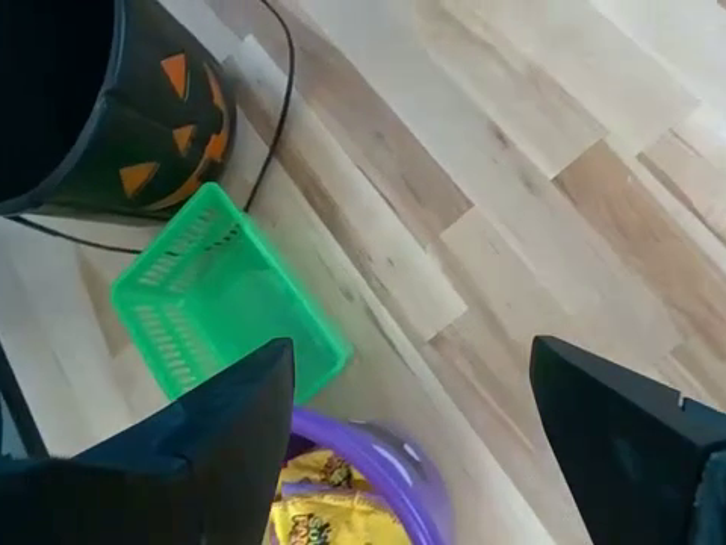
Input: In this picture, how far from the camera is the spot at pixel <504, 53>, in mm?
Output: The spot at pixel <504, 53> sits about 319 millimeters away.
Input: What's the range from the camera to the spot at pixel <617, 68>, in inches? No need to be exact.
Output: I'd say 12 inches.
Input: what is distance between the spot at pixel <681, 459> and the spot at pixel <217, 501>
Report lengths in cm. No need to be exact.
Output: 6 centimeters
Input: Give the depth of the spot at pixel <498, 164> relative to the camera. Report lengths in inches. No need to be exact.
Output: It's 12 inches away.
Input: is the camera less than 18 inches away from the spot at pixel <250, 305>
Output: yes
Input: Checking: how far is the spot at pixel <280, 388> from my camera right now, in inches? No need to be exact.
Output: The camera is 4 inches from the spot at pixel <280, 388>.
